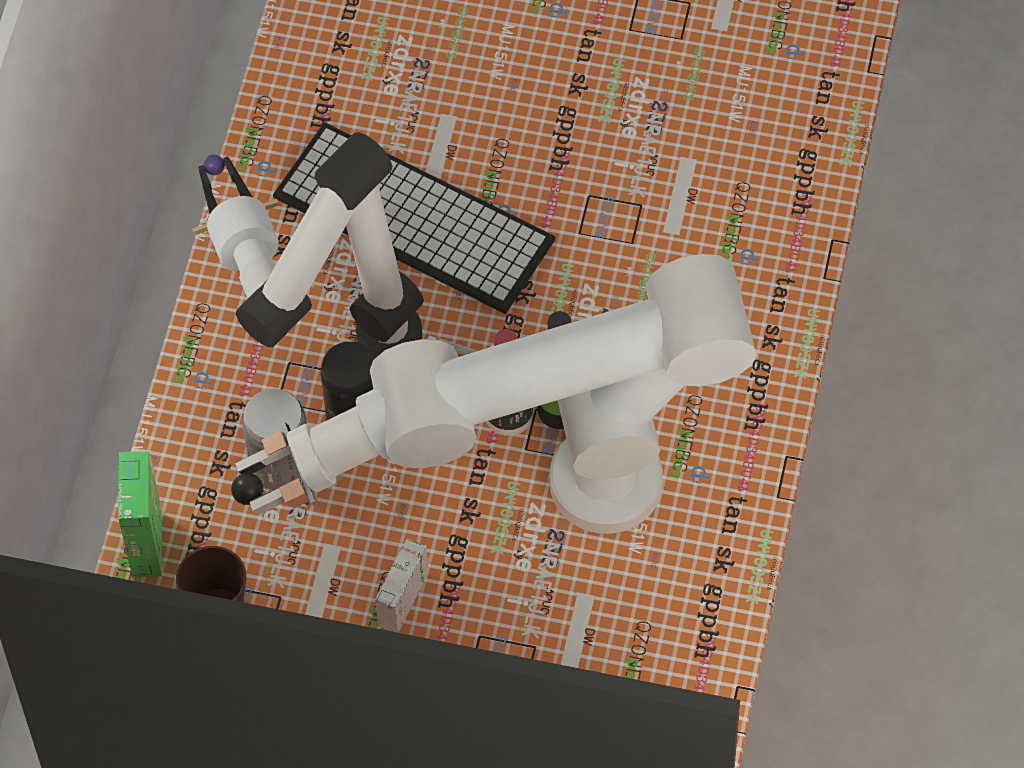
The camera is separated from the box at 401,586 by 4.82 m.
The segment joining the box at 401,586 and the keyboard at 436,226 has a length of 0.56 m.
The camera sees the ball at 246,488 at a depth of 4.76 m.
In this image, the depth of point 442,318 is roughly 5.09 m.
